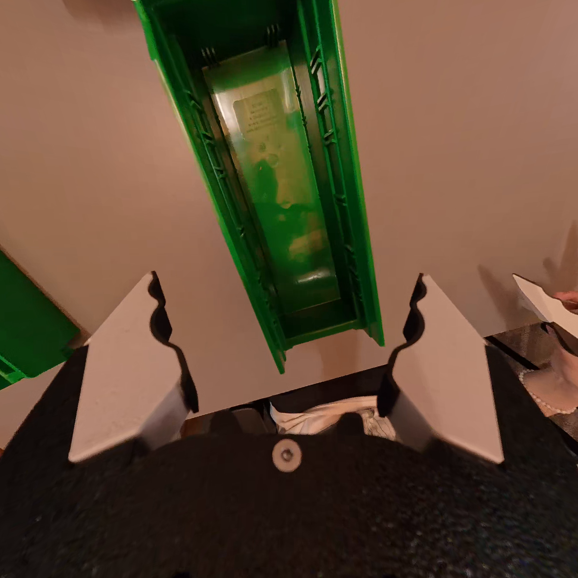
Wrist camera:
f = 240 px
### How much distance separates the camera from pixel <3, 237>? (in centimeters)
31.0

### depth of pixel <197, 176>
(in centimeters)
29.9

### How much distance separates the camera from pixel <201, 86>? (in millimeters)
200

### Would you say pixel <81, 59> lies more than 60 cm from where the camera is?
no

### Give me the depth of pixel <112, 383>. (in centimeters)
6.8

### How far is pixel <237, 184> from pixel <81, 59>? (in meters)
0.208

